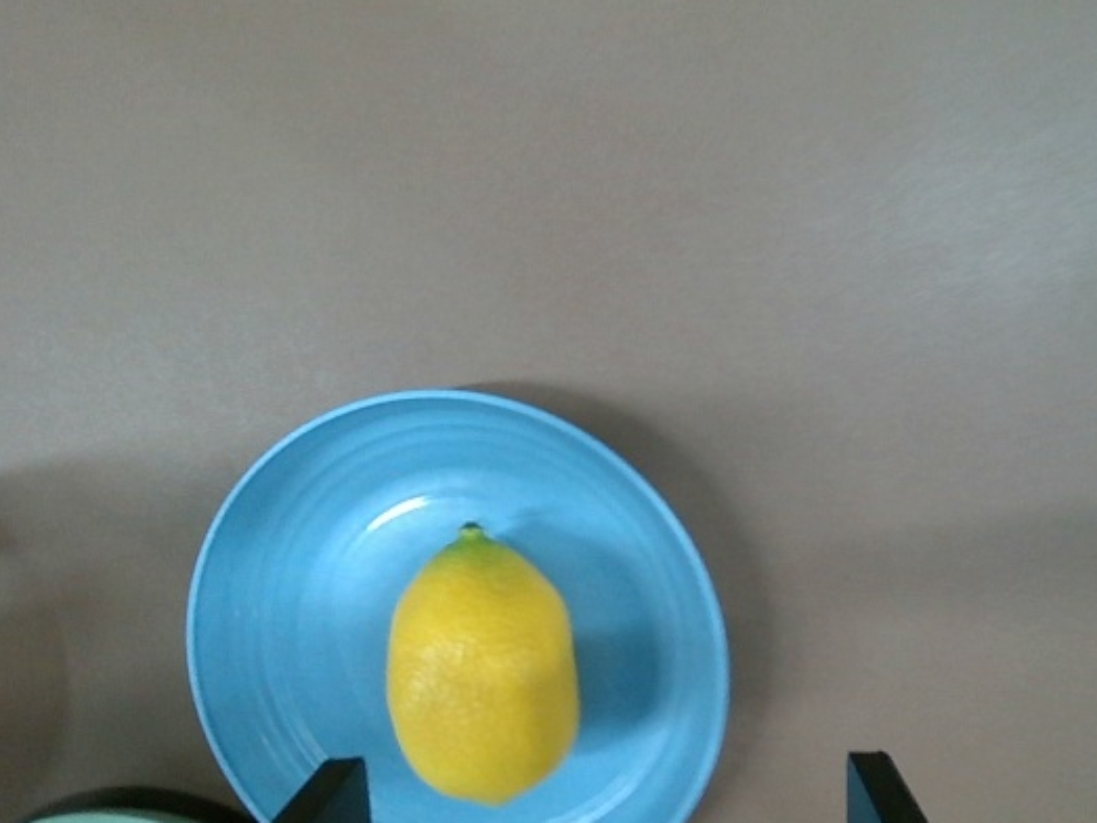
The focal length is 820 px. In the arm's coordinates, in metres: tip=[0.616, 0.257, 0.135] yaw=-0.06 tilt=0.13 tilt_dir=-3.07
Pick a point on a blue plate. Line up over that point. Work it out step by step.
Blue plate: at (617, 593)
Spot straight below the gripper: (673, 596)
Gap right in the picture ~ -0.020 m
Gap up in the picture ~ -0.001 m
Picture right, in the arm's axes = (cos(yaw), sin(yaw)) = (cos(-0.06), sin(-0.06)) = (0.998, -0.060)
Picture up, in the arm's axes = (-sin(yaw), cos(yaw)) = (0.060, 0.998)
Move = gap right * picture right + gap up * picture up = -0.020 * (0.998, -0.060) + (-0.001) * (0.060, 0.998) = (-0.020, 0.000) m
New position = tip + move = (0.616, 0.257) + (-0.020, 0.000) = (0.596, 0.257) m
Length of the move = sqrt((-0.020)**2 + 0.000**2) = 0.02000 m
Lined up before the move (within 0.02 m)? 0.02000 >= 0.02, so no
